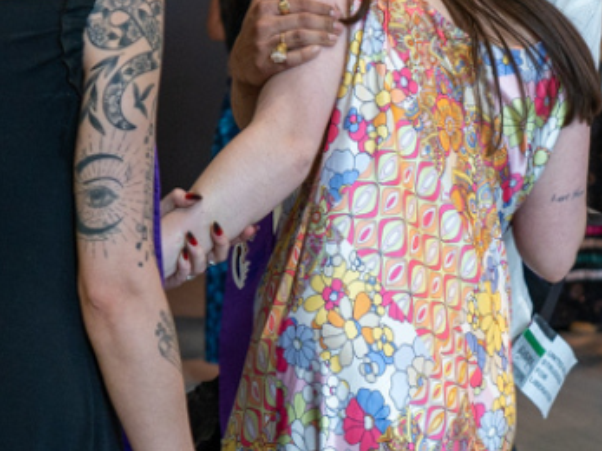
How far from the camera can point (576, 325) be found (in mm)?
6500

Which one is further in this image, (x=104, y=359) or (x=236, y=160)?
(x=236, y=160)

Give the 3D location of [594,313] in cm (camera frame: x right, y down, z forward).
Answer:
(119, 36, 632)

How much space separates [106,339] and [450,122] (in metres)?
0.59

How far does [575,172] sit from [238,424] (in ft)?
1.79

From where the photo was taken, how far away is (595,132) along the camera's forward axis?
6009mm

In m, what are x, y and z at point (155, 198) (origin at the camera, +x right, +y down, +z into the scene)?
(-0.14, -0.03, 1.52)

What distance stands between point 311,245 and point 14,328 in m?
0.48

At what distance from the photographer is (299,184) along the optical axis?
1.85m

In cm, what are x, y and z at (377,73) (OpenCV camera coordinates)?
(9, -18, 183)

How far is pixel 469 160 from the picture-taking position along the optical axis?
1.91 metres

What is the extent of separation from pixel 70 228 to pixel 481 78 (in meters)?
0.63

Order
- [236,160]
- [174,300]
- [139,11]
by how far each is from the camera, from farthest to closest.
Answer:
[174,300]
[236,160]
[139,11]

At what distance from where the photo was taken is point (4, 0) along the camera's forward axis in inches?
55.8

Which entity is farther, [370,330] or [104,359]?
[370,330]

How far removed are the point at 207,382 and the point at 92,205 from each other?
908mm

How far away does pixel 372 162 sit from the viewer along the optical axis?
72.1 inches

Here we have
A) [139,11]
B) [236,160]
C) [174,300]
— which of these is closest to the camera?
[139,11]

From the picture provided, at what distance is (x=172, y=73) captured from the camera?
8137 millimetres

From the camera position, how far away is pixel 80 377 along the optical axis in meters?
1.48

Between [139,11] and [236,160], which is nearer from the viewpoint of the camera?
[139,11]

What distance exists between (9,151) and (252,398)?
58cm

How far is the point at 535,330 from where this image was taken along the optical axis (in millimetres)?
2310
